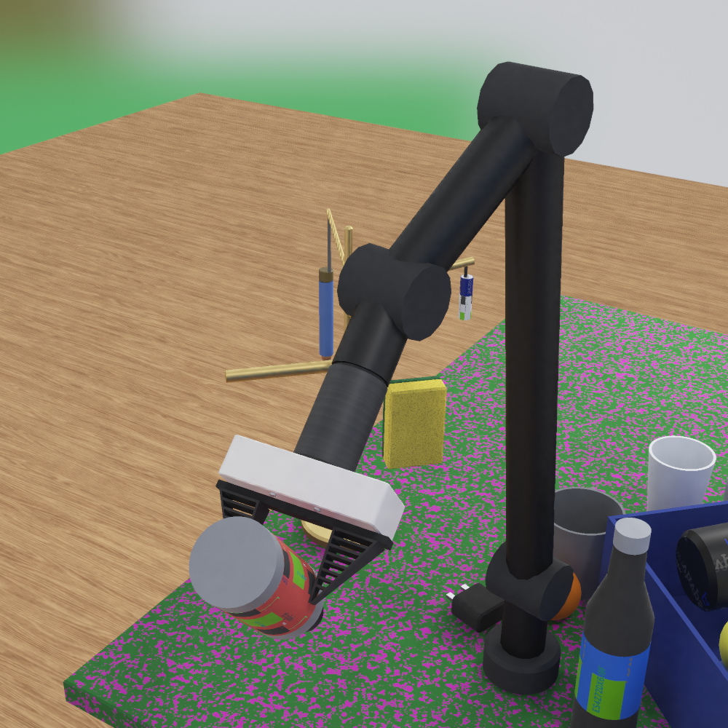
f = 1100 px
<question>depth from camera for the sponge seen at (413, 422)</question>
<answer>approximately 1.05 m</answer>
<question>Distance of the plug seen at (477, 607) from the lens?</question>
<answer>approximately 1.15 m</answer>
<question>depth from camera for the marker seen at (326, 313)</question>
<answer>approximately 1.29 m</answer>
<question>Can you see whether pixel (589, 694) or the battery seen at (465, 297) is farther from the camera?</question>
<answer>the battery seen at (465, 297)</answer>
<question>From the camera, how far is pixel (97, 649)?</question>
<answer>approximately 2.42 m</answer>
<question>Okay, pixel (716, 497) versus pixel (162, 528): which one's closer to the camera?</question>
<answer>pixel (716, 497)</answer>
